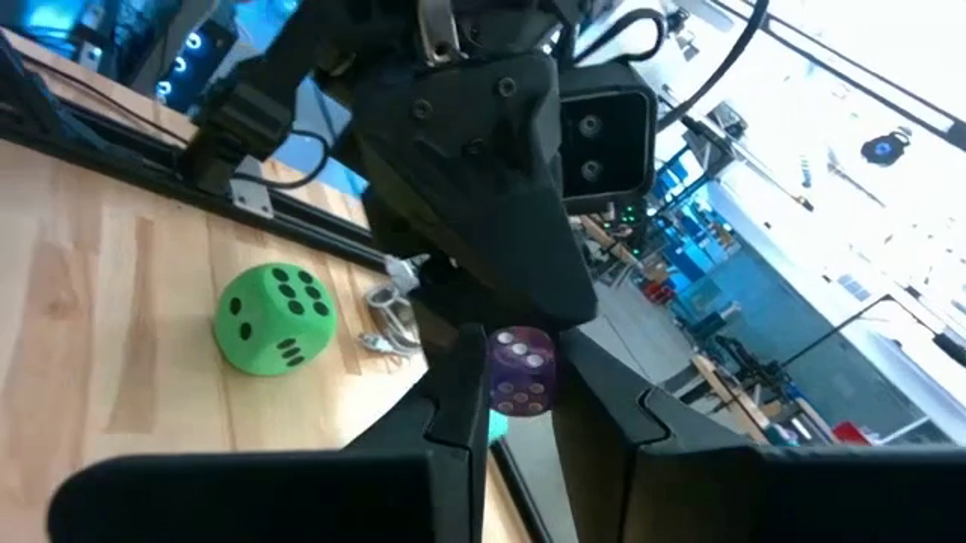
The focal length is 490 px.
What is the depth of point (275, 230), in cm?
62.4
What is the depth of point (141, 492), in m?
0.035
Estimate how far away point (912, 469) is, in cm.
3.6
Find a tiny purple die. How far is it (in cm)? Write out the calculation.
Location: (521, 344)
Endpoints: (521, 328), (521, 415)
Size in pixels = 415 - 328 = 87 px
Actual size ≈ 1.8 cm
Distance from the camera = focal length · actual size / size in pixels = 490 · 1.8 / 87 = 10.1 cm
